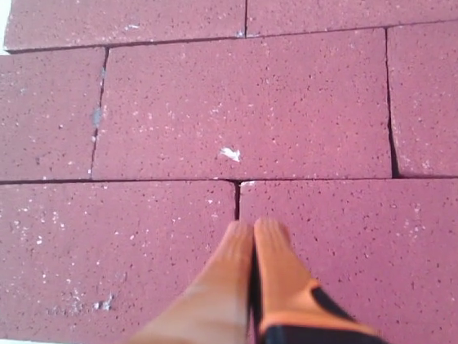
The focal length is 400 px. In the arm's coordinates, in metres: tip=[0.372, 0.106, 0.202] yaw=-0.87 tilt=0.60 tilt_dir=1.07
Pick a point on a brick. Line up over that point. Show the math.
Brick: pixel (455, 70)
Where the gripper would land: (311, 236)
Error right in the image ≈ 0.105 m
Error up in the image ≈ 0.120 m
Image right, in the arm's axes = (cos(yaw), sin(yaw)) = (cos(-0.87), sin(-0.87)) = (0.645, -0.764)
Image up, in the arm's axes = (-sin(yaw), cos(yaw)) = (0.764, 0.645)
Move = error right * image right + error up * image up = 0.105 * (0.645, -0.764) + 0.120 * (0.764, 0.645) = (0.159, -0.003) m
New position = tip + move = (0.372, 0.106) + (0.159, -0.003) = (0.531, 0.103) m
Distance to move = sqrt(0.159^2 + (-0.003)^2) = 0.159 m
Lined up already (within 0.02 m)? 0.159 >= 0.02, so no
